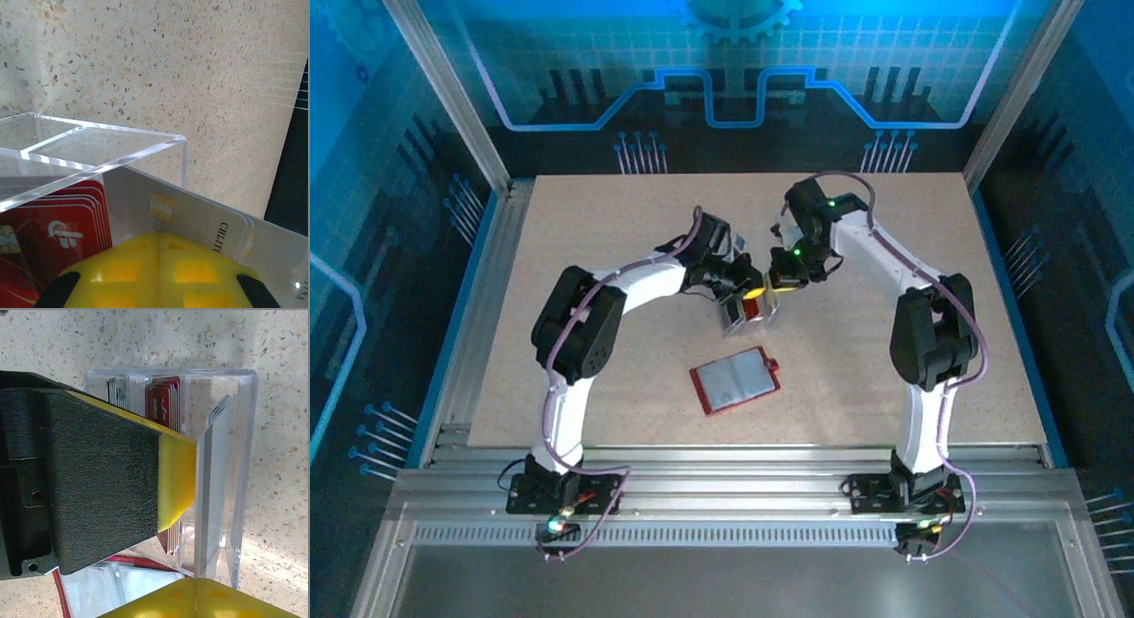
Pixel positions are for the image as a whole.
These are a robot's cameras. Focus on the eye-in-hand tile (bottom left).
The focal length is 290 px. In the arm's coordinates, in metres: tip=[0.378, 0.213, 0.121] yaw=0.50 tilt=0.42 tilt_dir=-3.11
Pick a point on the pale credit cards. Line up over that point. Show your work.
Pale credit cards: at (207, 489)
Spot straight below the gripper: (257, 495)
Offset right in the picture ≈ -0.006 m
Offset up in the picture ≈ 0.027 m
Picture right, in the arm's axes = (cos(yaw), sin(yaw)) = (cos(0.50), sin(0.50)) = (0.878, 0.479)
Picture up, in the arm's axes = (-sin(yaw), cos(yaw)) = (-0.479, 0.878)
Move = offset right × picture right + offset up × picture up = -0.006 × (0.878, 0.479) + 0.027 × (-0.479, 0.878) = (-0.018, 0.021) m
Goal = tip + move = (0.378, 0.213) + (-0.018, 0.021) = (0.360, 0.234) m
Length of the move = √((-0.018)² + 0.021²) = 0.028 m
Lined up before moving (within 0.02 m)? 0.028 ≥ 0.02, so no
